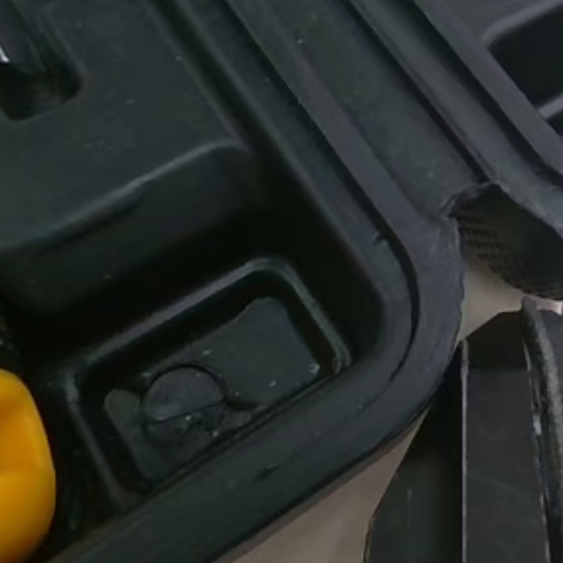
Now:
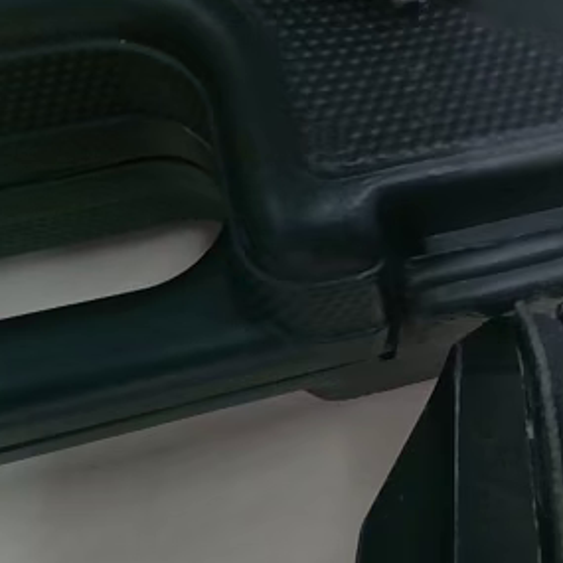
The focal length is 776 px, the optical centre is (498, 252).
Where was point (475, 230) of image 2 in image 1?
moved
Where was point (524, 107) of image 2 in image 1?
moved
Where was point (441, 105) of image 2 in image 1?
moved
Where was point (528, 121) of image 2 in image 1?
moved
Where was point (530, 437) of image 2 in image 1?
on the gripper
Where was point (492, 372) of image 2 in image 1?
on the gripper
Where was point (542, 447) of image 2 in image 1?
on the gripper
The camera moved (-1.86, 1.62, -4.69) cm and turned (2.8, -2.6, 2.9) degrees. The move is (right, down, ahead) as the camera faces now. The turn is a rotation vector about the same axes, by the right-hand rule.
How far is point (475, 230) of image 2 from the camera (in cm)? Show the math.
Match in image 1: it moved, so can't triangulate
Depth ~ 8.9 cm
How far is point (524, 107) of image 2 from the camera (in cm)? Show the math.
Match in image 1: it moved, so can't triangulate
Depth ~ 8.5 cm
